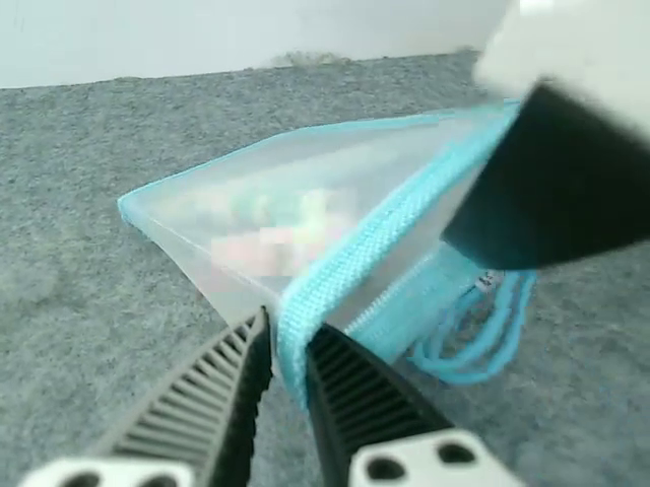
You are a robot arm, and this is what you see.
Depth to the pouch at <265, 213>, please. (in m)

0.233

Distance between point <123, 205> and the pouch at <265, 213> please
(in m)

0.087

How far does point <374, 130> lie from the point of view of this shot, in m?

0.289

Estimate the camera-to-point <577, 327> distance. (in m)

0.207

